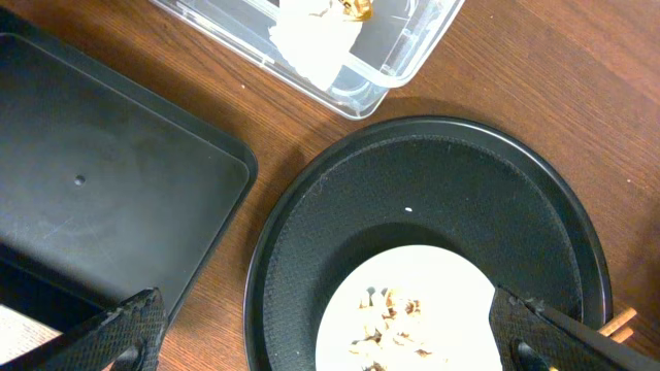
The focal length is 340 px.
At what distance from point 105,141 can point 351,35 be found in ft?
0.801

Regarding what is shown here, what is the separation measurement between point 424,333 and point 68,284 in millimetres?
315

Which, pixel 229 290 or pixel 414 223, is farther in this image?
pixel 414 223

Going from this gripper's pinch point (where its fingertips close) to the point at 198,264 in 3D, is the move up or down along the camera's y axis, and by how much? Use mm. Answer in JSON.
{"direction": "down", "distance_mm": 35}

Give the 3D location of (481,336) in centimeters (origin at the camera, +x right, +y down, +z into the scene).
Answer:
(14.6, 14.5, 32.2)

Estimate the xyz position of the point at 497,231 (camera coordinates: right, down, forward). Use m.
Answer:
(0.173, 0.046, 0.346)

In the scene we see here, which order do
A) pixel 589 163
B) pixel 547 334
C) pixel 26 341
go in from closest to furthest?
pixel 547 334
pixel 26 341
pixel 589 163

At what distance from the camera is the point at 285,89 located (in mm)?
326

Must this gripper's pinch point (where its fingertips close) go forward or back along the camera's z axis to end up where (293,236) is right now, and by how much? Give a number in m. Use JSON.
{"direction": "forward", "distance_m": 0.217}

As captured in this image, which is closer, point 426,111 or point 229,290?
point 229,290

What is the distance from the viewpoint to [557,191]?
35.1 cm

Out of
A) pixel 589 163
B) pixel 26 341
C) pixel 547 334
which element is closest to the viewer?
pixel 547 334

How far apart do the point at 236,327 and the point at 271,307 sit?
0.114 ft

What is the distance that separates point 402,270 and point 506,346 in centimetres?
23.5

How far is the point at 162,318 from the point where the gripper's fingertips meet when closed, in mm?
48

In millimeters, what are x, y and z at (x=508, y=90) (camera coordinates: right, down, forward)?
(198, -107, 369)

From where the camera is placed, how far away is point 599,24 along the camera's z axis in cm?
39.8

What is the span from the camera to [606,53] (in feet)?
1.299

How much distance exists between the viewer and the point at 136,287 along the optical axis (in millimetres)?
288

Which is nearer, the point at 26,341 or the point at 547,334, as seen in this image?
the point at 547,334

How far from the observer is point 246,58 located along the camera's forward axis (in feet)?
1.054

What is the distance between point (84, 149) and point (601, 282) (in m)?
0.519

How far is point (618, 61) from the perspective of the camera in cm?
39.7

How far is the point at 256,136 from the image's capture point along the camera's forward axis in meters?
0.318

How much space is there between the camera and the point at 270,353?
0.300 m

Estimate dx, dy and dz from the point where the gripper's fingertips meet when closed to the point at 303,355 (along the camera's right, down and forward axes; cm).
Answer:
(-2.4, 12.0, 20.9)

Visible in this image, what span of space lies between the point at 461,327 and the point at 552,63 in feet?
1.025
